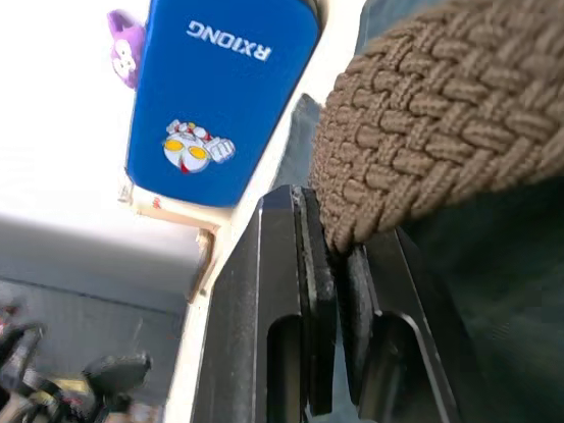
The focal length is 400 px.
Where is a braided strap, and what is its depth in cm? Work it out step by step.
Location: (491, 91)
Edge pixels: (441, 5), (499, 190)
Apparent size = √((499 - 441)² + (190 - 5)²) = 194 px
Real size ≈ 3.0 cm
Depth = focal length × real size / apparent size = 400 × 3.0 / 194 = 6.2 cm
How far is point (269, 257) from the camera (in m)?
0.064
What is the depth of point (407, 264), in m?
0.065
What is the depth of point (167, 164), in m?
0.639
